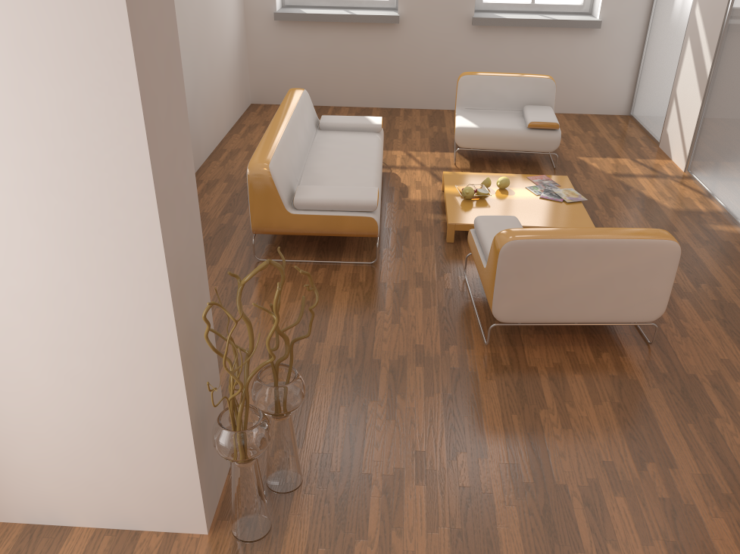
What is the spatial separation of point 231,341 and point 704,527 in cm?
193

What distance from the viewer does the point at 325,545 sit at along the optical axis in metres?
2.47

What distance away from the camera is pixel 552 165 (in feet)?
19.9

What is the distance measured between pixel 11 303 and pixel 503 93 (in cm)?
515

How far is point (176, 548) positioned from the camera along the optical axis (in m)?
2.45

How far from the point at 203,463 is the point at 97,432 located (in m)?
0.38

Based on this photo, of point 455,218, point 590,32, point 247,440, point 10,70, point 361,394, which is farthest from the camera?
point 590,32

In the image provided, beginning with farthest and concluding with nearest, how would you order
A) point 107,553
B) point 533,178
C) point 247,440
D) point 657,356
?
point 533,178
point 657,356
point 107,553
point 247,440

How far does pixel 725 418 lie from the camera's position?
3114 millimetres

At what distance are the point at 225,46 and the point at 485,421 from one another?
4933 millimetres

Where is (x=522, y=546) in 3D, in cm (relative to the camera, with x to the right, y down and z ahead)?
(56, 100, 248)

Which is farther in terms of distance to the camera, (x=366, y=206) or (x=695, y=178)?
(x=695, y=178)

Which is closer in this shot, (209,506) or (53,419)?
(53,419)

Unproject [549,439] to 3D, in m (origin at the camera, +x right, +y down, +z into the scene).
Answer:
(0.80, 0.72, 2.98)

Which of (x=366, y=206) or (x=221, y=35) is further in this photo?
(x=221, y=35)

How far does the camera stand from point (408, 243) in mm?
4658

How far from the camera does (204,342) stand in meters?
2.35

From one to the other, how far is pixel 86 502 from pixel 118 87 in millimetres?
1569

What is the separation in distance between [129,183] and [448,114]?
6040 mm

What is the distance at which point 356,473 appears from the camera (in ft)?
9.13

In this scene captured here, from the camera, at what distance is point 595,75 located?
7.35 meters

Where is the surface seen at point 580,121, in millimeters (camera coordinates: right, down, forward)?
(2286, -1689, 7302)

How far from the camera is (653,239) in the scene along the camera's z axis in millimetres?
3273
